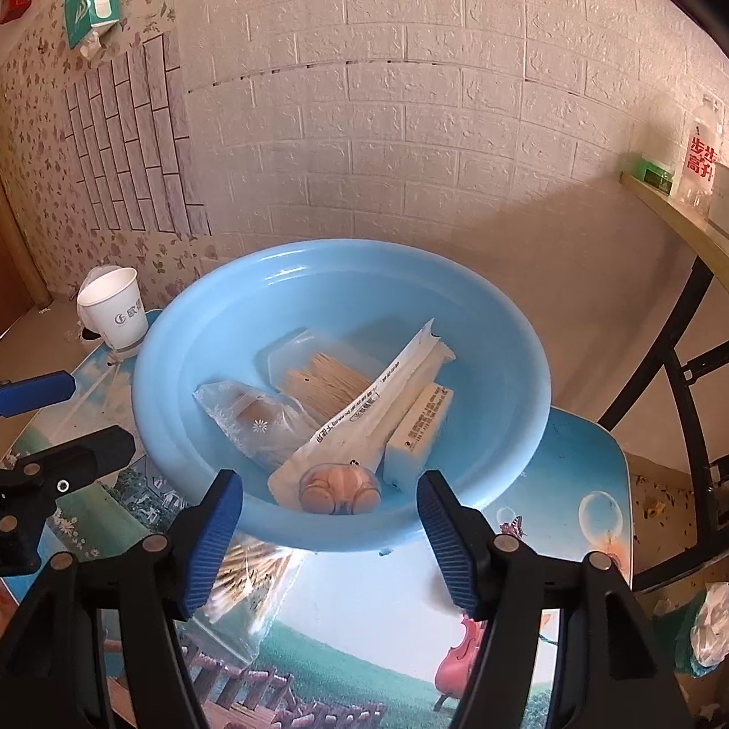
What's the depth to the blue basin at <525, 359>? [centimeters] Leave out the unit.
18.3
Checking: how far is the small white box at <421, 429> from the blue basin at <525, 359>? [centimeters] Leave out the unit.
7.8
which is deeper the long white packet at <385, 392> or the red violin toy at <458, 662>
long white packet
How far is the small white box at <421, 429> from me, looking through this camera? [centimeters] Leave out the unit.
20.4
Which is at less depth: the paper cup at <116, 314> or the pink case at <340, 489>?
pink case
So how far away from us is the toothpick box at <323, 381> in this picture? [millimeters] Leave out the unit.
283
